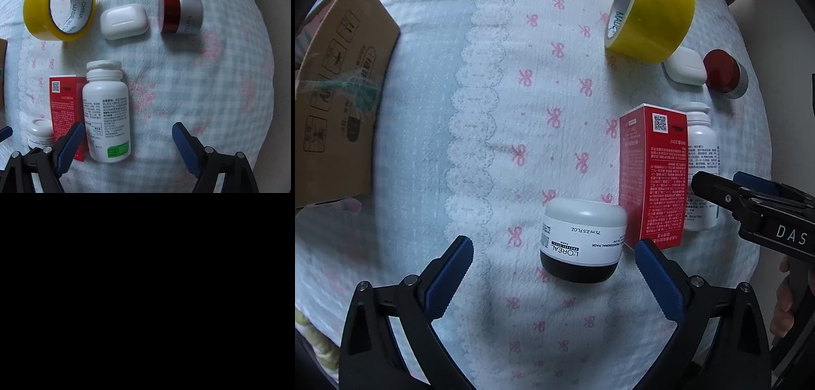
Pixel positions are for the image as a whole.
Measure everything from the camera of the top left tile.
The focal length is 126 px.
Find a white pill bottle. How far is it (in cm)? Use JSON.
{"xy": [106, 112], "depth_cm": 11.2}
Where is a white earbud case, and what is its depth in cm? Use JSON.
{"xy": [123, 21], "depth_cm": 12.7}
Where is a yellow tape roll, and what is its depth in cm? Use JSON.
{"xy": [59, 5], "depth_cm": 15.5}
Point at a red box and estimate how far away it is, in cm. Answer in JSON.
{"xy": [64, 108], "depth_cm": 12.4}
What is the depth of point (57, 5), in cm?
15.6
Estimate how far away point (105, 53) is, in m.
0.150
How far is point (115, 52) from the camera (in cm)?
14.7
